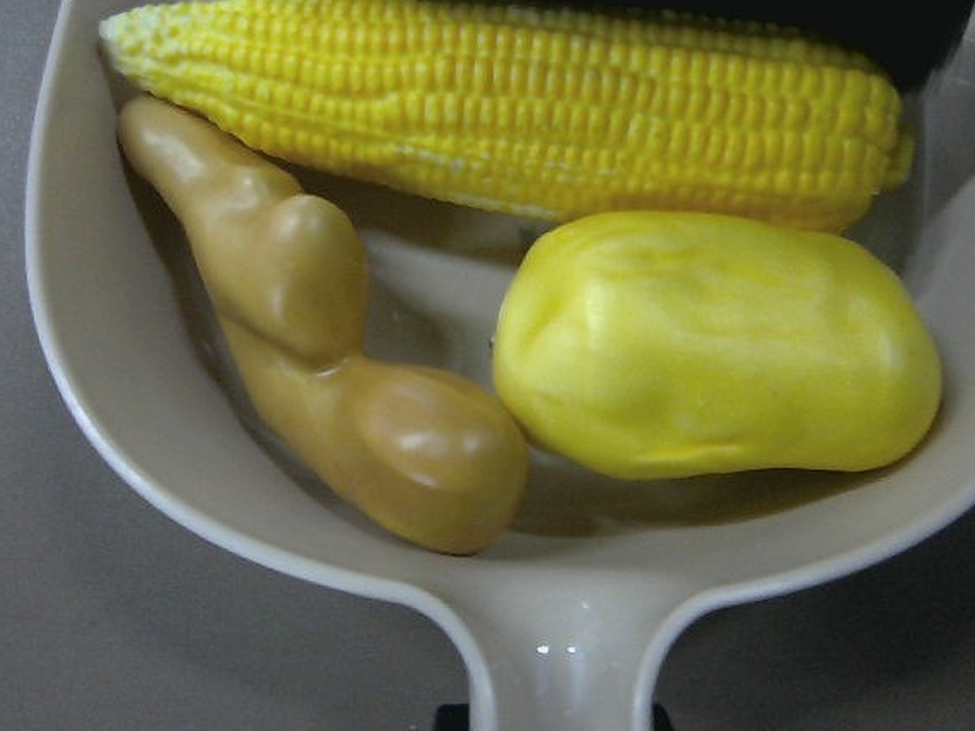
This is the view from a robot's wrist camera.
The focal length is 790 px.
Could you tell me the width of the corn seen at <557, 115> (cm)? 4.5 centimetres
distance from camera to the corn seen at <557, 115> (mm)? 171 millimetres
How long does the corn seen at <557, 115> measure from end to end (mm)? 185 millimetres
